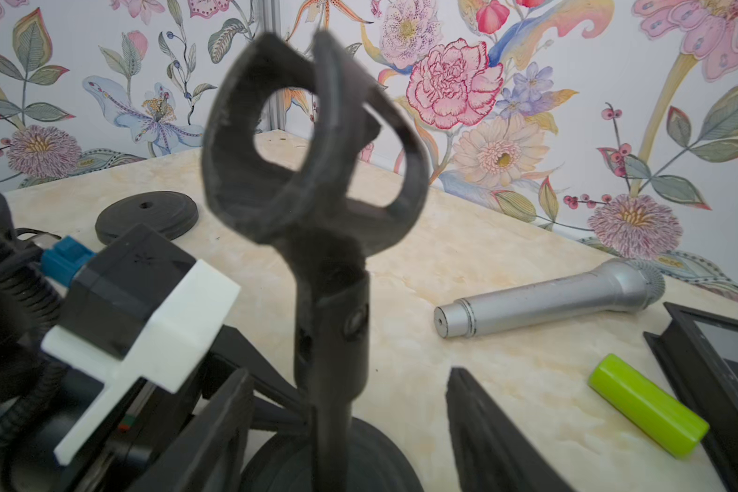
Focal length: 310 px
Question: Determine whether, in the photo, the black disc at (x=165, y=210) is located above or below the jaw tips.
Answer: above

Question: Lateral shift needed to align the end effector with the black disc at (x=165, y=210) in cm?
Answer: left 24.2

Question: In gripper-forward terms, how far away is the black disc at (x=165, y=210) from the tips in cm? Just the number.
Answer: 30.0

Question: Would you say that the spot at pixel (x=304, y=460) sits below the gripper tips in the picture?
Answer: yes

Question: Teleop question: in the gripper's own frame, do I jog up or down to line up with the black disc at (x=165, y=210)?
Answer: down

